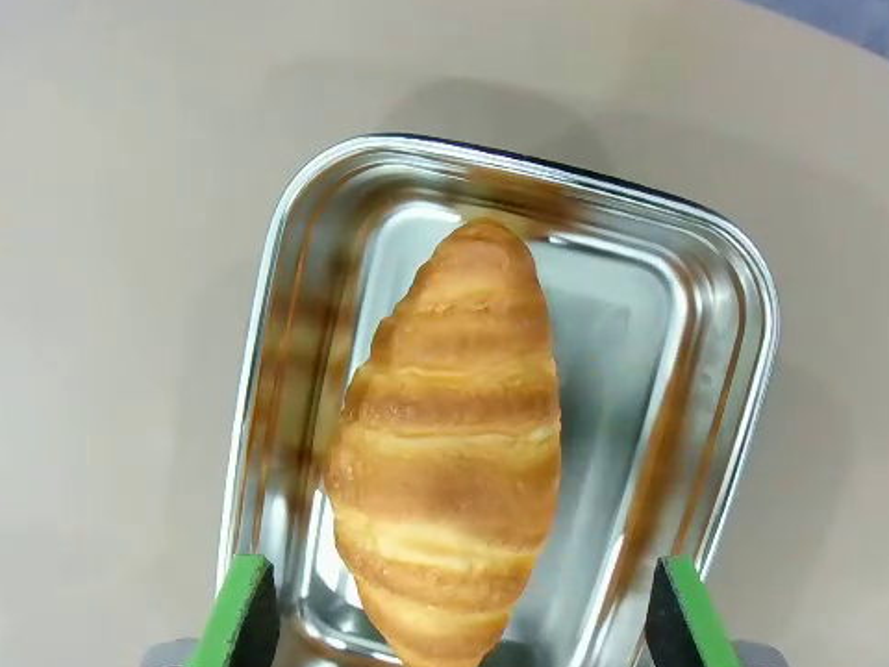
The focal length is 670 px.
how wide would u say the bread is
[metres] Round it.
0.06 meters

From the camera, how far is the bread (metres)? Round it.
0.17 meters

